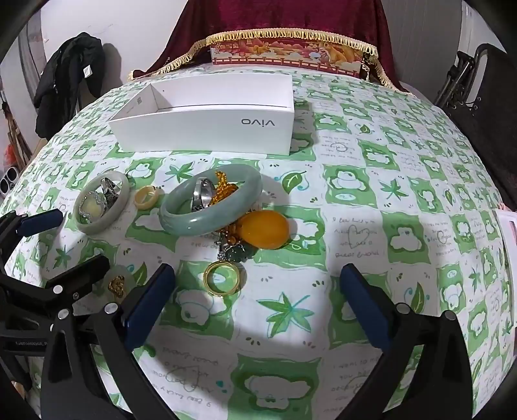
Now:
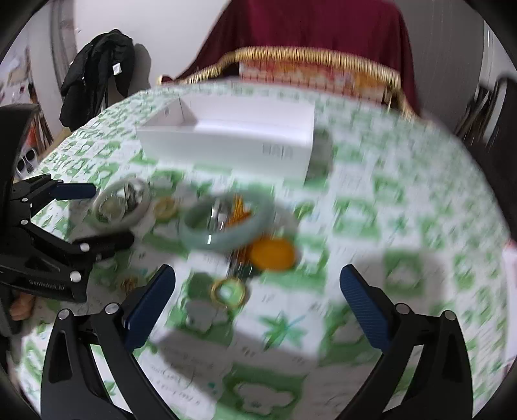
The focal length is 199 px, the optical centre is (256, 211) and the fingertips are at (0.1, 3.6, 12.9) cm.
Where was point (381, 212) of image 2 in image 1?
[373, 177]
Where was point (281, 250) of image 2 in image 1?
[273, 225]
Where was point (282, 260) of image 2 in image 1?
[276, 237]
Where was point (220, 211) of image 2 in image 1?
[203, 191]
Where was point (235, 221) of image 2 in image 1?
[220, 199]
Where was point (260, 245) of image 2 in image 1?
[250, 222]
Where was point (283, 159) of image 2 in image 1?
[264, 129]
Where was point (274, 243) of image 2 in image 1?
[265, 219]
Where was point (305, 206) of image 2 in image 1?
[293, 178]
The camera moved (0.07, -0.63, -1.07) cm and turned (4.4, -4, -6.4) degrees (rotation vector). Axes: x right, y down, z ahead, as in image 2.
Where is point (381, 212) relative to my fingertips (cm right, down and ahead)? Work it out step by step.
Same point in image 1: (373, 177)
Lens distortion: too large to triangulate
Depth ≈ 15.8 cm
Right of the camera ≈ 11.6 cm
Down from the camera ≈ 0.1 cm
From the fingertips = (right, down, depth) - fingertips = (11.6, 0.1, 15.8) - (0.1, 3.6, 12.9) = (11.5, -3.5, 2.9) cm
Would closing now pinch that exact spot? no
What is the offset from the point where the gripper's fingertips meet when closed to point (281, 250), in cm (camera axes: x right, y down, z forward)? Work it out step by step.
Same point in image 1: (273, 225)
Lens distortion: small
With the camera's turn undone = (273, 225) rotated by (-4.4, 4, 6.4) degrees = (285, 243)
Parallax in y = 243 - 250 = -7 px, too small to triangulate
Depth ≈ 12.6 cm
Right of the camera = (x - centre x) × depth / focal length = (281 - 256) × 12.6 / 199 = 1.6 cm
Down from the camera = (y - centre y) × depth / focal length = (250 - 211) × 12.6 / 199 = 2.5 cm
From the fingertips = (right, down, depth) - fingertips = (1.6, 2.5, 12.6) - (0.1, 3.6, 12.9) = (1.5, -1.1, -0.3) cm
Would closing now pinch that exact spot? maybe
